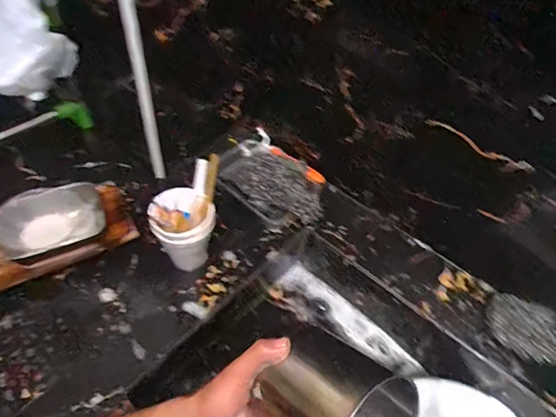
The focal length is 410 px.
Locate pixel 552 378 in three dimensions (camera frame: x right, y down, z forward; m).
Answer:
(0.338, 0.208, 0.530)

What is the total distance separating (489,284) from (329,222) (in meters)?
0.243

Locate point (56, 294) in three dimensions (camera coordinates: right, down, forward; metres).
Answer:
(-0.296, 0.114, 0.556)

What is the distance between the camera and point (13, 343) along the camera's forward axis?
51.6 centimetres

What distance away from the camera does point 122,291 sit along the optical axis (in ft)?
1.871

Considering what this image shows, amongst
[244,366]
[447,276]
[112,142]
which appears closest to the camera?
[244,366]

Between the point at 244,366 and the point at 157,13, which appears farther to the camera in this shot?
the point at 157,13

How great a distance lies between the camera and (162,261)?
23.72 inches

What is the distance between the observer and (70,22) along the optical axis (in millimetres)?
519

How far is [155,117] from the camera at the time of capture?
2.091 ft

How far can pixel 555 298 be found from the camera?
550 millimetres

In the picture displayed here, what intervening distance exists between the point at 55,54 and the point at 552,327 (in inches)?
27.38

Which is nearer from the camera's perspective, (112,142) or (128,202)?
(128,202)

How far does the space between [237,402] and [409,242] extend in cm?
37.3

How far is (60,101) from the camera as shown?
646 mm

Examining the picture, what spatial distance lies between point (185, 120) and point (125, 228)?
21.6cm

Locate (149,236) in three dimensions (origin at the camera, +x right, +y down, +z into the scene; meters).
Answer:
(-0.190, 0.041, 0.611)

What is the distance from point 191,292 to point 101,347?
0.419 ft

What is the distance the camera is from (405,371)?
65.2 cm

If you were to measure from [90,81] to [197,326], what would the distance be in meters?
0.420

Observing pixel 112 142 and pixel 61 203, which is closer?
pixel 61 203

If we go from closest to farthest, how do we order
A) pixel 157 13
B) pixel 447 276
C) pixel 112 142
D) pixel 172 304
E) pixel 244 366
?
pixel 244 366, pixel 157 13, pixel 172 304, pixel 447 276, pixel 112 142

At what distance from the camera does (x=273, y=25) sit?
0.660 m
